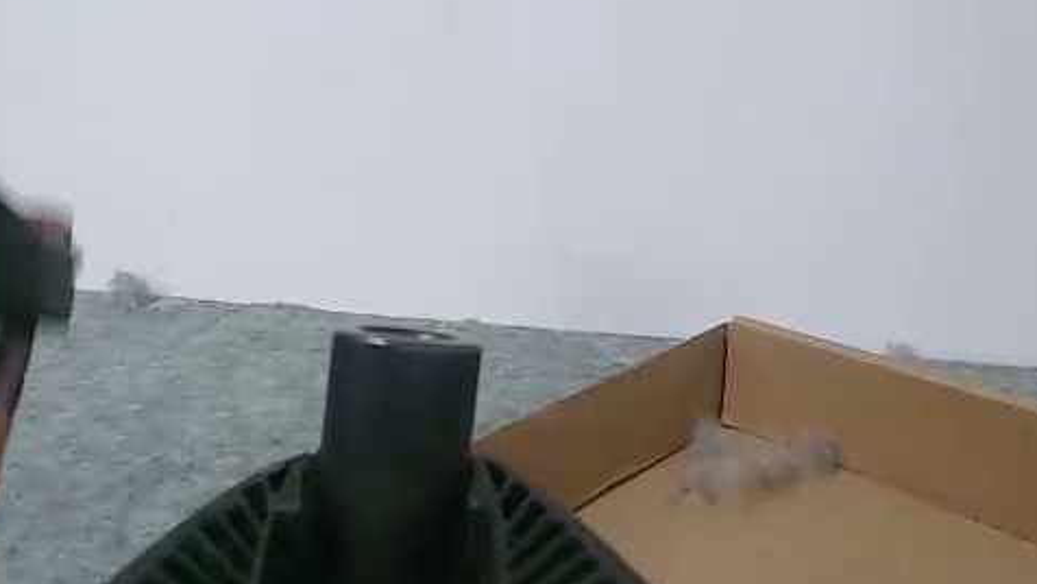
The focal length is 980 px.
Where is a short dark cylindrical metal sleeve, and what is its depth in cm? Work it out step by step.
Pixel: (393, 465)
Endpoints: (315, 476), (466, 491)
Apparent size = sqrt((466 - 315)**2 + (491 - 476)**2) = 152 px
Real size ~ 1.9 cm
Distance from the camera = focal length * real size / apparent size = 980 * 1.9 / 152 = 12.2 cm
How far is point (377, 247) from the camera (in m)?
0.478
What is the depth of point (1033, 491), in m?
0.259
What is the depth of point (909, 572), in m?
0.259
